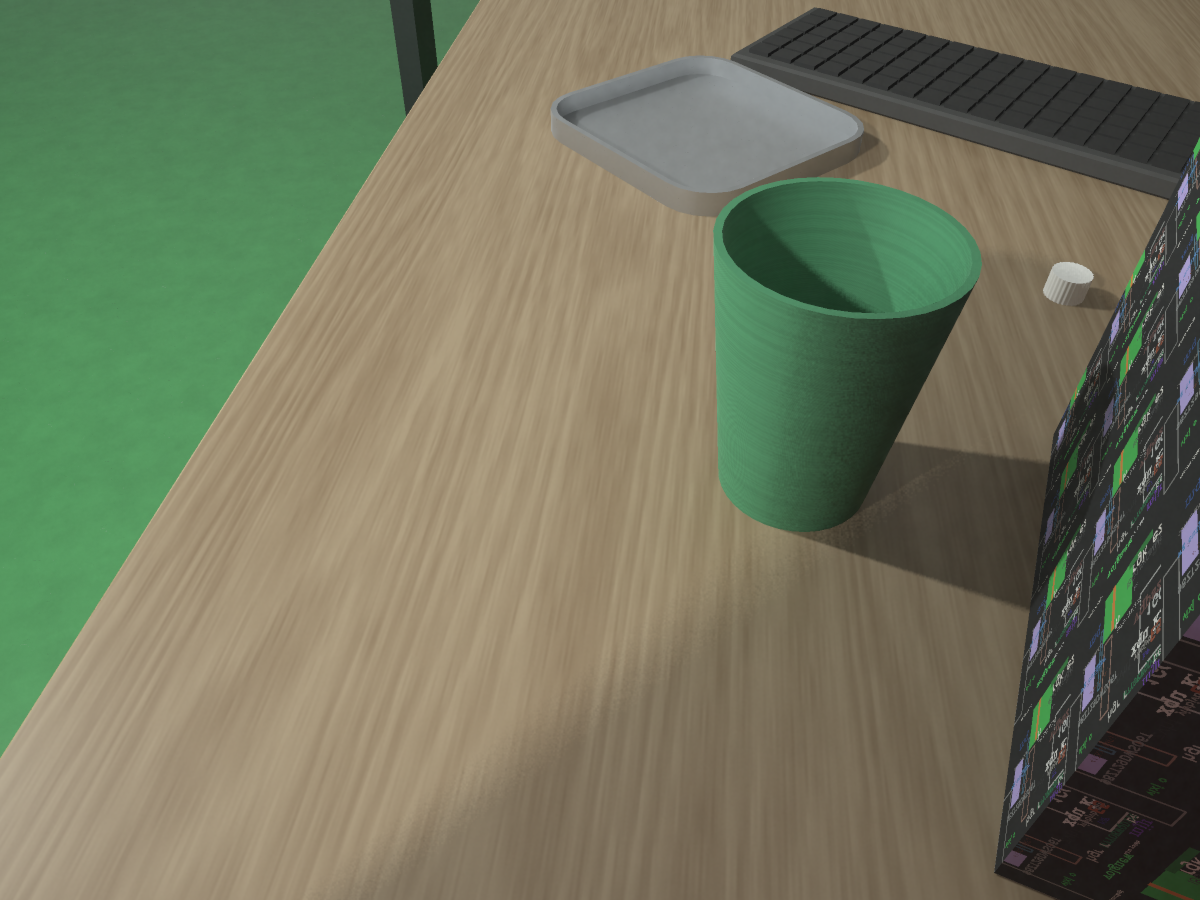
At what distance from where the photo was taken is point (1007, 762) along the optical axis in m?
0.293

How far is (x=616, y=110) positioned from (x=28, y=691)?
106.6cm

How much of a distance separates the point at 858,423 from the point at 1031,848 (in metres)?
0.137

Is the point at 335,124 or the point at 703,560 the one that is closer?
the point at 703,560

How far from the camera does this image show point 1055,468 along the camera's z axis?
374 mm

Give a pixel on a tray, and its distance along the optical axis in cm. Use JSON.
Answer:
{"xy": [704, 131], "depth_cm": 61.0}

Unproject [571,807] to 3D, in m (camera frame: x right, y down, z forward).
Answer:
(-0.009, 0.110, 0.281)

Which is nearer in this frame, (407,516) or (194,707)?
(194,707)

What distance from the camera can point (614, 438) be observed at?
1.311 ft

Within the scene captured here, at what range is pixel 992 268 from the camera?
1.641 ft

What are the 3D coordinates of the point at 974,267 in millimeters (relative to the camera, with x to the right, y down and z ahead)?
(121, -59, 295)

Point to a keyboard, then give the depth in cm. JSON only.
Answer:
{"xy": [986, 98], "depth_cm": 61.9}

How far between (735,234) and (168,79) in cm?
270.8

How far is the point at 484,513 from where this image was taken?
367mm

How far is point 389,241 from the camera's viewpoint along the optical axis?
51.3cm

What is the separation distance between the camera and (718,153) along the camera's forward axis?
23.12 inches

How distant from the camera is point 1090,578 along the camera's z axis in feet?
0.873

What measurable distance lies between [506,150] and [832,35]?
0.956 feet

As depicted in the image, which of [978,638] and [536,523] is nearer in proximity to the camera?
[978,638]
